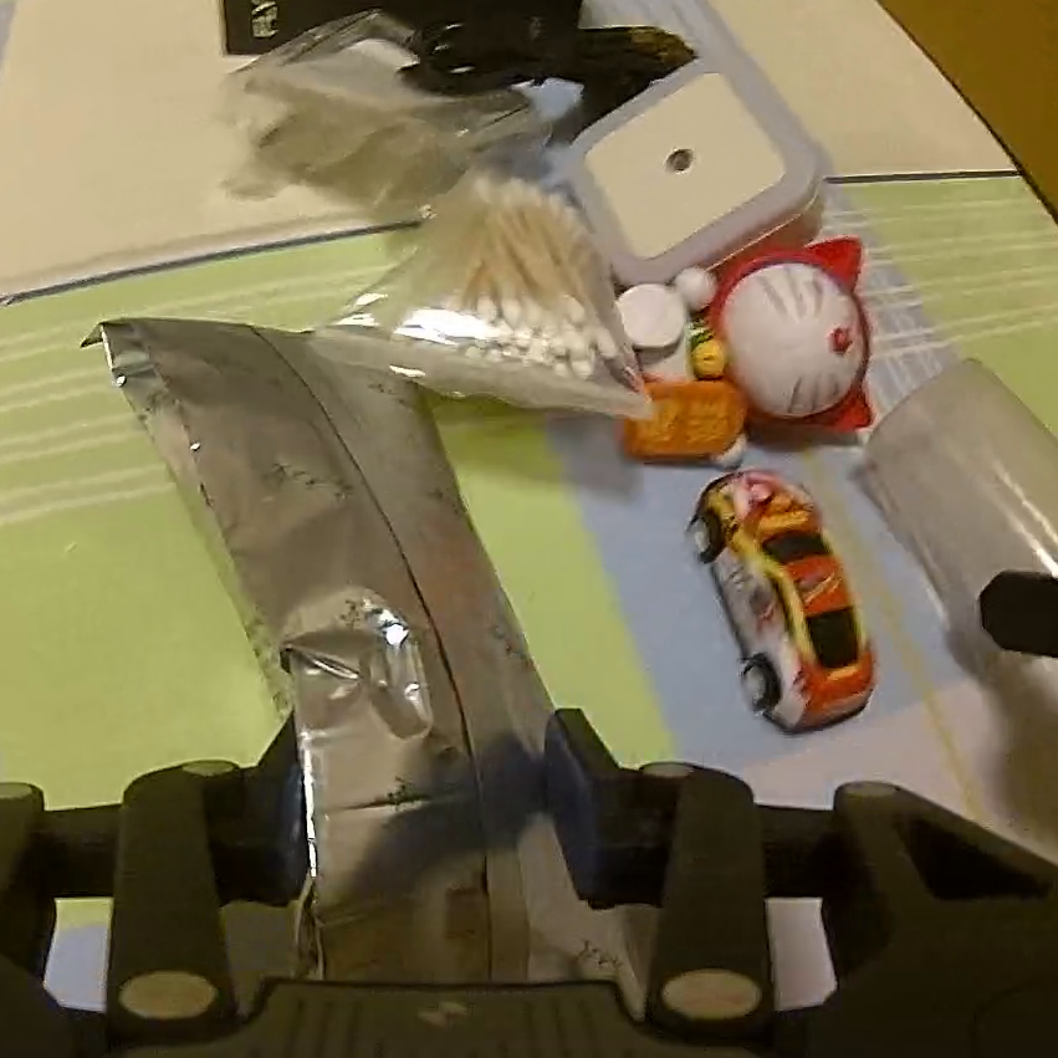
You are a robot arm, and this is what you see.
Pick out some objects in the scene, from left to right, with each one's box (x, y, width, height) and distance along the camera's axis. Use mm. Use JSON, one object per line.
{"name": "clear plastic bag", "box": [229, 11, 319, 205], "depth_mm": 239}
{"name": "clear plastic bag", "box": [313, 170, 338, 248], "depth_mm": 212}
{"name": "white square plastic case", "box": [563, 57, 265, 229], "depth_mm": 238}
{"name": "toy car", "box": [689, 469, 185, 262], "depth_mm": 194}

